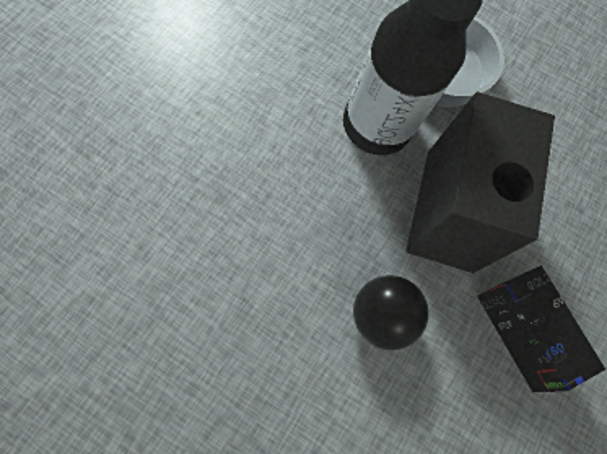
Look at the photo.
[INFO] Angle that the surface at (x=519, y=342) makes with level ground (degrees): 90
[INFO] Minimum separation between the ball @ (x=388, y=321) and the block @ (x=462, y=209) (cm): 2.3
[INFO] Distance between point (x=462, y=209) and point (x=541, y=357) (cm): 9.4
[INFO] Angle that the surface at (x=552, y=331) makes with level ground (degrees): 0
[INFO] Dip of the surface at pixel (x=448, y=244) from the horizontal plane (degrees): 90
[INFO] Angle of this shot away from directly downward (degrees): 19
